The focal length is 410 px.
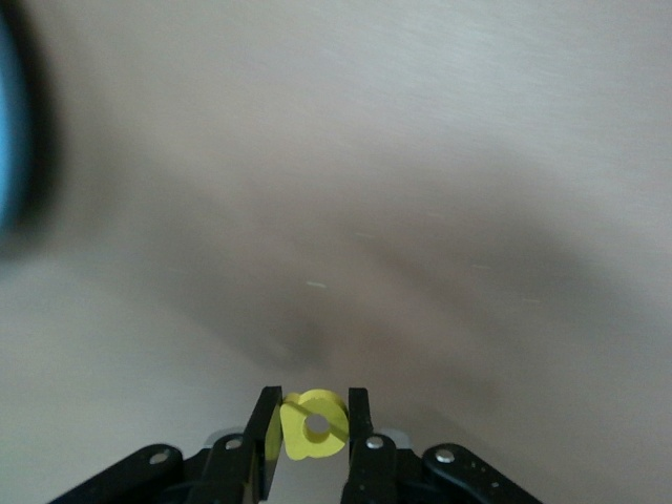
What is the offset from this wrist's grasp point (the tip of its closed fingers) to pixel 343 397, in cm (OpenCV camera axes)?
(1.2, 0.3, 2.3)

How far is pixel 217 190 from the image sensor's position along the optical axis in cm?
17.5

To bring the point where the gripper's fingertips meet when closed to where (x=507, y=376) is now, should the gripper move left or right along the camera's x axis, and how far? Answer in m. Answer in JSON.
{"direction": "right", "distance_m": 0.079}

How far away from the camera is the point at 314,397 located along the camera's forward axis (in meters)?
0.149

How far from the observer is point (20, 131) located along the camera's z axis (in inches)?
7.05

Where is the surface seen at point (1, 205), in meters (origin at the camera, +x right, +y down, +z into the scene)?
(-0.150, -0.023, 0.179)

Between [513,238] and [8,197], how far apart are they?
217 mm

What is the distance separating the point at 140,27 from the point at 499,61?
0.140 meters

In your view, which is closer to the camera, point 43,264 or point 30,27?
point 30,27

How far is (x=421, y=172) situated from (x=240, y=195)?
0.248 ft

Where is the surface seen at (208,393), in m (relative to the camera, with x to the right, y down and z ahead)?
(-0.067, 0.070, 0.207)

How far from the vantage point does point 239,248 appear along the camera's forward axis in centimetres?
18.0

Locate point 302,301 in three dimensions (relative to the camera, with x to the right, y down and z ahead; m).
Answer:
(-0.016, 0.020, 0.179)

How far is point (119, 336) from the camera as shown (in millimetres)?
212

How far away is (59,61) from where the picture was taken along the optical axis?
17.6 centimetres

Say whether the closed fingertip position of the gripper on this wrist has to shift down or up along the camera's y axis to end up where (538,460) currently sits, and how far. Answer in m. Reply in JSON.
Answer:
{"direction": "down", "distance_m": 0.024}

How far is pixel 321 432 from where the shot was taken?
0.511ft

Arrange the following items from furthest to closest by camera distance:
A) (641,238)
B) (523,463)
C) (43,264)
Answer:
(43,264), (523,463), (641,238)

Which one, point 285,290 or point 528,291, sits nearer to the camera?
point 528,291

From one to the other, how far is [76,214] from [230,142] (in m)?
0.092

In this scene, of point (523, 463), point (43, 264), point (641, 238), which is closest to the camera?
point (641, 238)

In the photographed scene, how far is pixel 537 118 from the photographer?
0.138 meters

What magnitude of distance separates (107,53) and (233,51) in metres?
0.058

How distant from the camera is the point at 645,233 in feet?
0.457

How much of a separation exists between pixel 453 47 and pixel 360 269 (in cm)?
8.8

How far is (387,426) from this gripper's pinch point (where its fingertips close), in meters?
0.041

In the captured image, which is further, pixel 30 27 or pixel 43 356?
pixel 43 356
